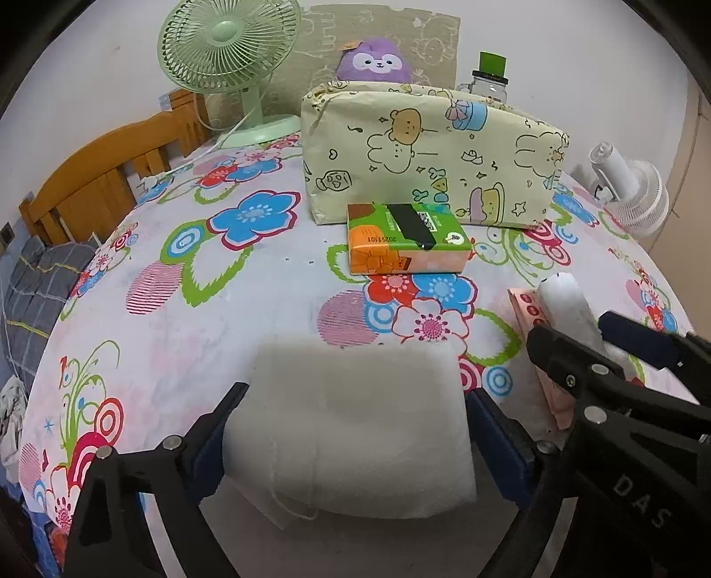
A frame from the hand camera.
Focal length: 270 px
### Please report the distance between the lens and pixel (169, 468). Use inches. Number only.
2.1

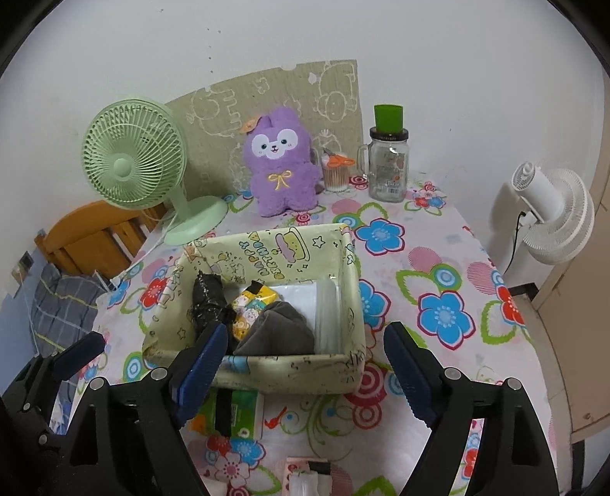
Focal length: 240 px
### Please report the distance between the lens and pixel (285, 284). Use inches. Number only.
12.0

